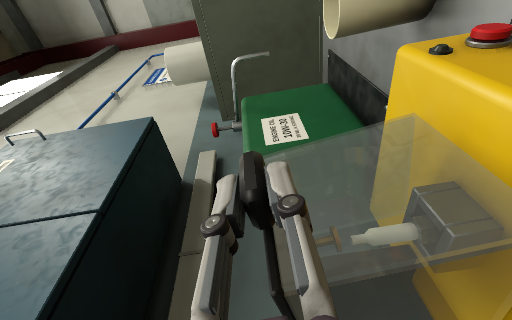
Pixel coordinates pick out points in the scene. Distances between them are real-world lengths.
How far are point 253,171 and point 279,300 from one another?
2.41 inches

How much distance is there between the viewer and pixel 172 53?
140.3cm

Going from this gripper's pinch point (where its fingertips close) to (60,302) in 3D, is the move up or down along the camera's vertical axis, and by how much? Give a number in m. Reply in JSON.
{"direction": "down", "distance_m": 0.199}

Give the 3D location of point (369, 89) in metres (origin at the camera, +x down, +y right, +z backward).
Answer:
(-0.155, 0.250, -0.553)

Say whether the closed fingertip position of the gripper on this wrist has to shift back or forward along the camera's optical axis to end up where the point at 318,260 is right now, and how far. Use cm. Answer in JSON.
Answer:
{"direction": "back", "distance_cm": 4.8}

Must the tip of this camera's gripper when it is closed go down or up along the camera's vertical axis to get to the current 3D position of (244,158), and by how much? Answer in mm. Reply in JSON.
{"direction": "up", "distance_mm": 20}

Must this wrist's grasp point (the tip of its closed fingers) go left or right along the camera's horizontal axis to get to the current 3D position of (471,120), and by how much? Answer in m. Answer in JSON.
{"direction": "right", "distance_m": 0.135}

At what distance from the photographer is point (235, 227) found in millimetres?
112

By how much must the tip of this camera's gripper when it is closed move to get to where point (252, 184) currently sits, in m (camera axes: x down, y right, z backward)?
(-0.007, -0.002, 0.005)

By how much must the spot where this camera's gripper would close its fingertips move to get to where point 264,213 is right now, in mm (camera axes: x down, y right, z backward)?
(8, 4, 3)

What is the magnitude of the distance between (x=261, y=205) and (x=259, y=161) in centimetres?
2.8

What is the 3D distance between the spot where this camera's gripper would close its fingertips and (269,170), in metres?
0.015

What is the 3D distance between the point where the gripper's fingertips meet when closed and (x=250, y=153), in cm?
2.8

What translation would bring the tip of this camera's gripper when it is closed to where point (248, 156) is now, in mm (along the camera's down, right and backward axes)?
(-21, -4, -14)

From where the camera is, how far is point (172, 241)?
77.7 centimetres

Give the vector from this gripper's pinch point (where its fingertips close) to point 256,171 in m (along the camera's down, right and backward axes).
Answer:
(-0.013, 0.000, -0.003)

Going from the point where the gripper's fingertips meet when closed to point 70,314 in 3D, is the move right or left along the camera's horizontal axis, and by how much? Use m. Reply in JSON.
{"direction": "left", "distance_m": 0.293}

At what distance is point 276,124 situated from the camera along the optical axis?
0.644 meters

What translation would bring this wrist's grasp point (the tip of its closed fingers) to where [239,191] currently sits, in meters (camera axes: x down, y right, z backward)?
(-0.003, -0.008, 0.000)
